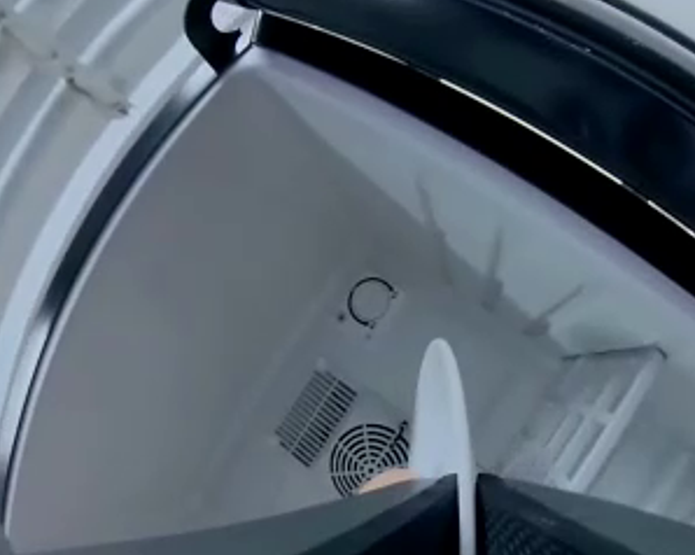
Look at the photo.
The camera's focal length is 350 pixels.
**Question:** Check which of the point at <376, 141> and the open door located at <663, 169> is farther from the camera. Reply in plain English.
**Answer:** It's the point at <376, 141>.

**Question:** Check which of the point at <369, 131> and the point at <432, 1> is farther from the camera. Reply in plain English.
**Answer:** It's the point at <369, 131>.

**Question:** Check which of the point at <278, 138> and the point at <390, 1> is farther from the camera. Reply in plain English.
**Answer:** It's the point at <278, 138>.

**Question:** Check which of the point at <197, 343> and the point at <378, 313> is farther from the camera. Reply in plain English.
**Answer:** It's the point at <378, 313>.

